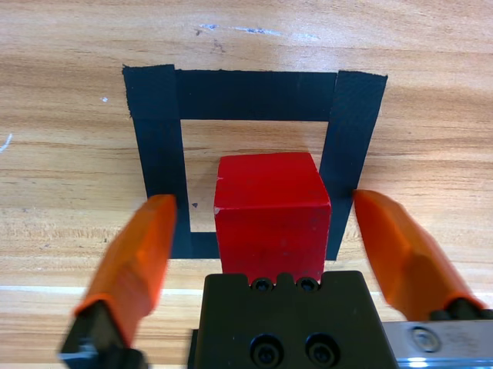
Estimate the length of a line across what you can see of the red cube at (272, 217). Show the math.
Real size ≈ 3.9 cm
Opposite edges: (215, 219), (330, 215)
Apparent size = sqrt((330 - 215)^2 + (219 - 215)^2) = 115 px
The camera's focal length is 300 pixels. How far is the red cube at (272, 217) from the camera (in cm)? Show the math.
Depth = focal length * real size / apparent size = 300 * 3.9 / 115 = 10.2 cm
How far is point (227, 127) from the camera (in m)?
0.128
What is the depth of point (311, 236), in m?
0.107
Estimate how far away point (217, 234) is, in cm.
10.6
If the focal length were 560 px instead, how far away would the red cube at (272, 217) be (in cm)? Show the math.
Depth = focal length * real size / apparent size = 560 * 3.9 / 115 = 19.0 cm
